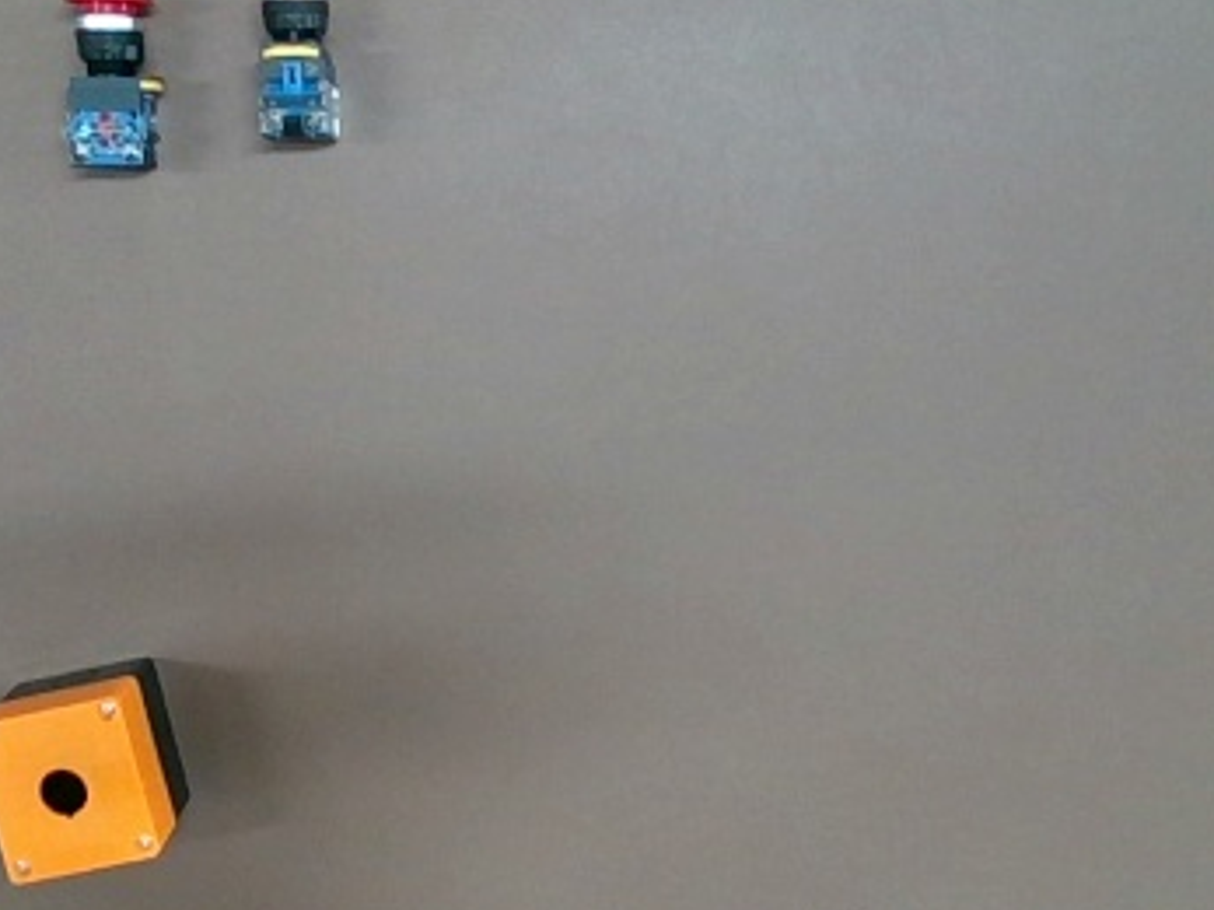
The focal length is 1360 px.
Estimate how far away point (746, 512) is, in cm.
64.6
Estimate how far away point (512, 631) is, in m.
0.658
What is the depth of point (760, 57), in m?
0.612
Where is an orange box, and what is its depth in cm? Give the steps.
Pixel: (78, 771)
Endpoints: (56, 689), (101, 869)
Span in pixels = √((101 − 56)² + (869 − 689)²) = 186 px
True span ≈ 8.4 cm
Depth = focal length × true span ÷ span in pixels = 1360 × 8.4 ÷ 186 = 61.4 cm
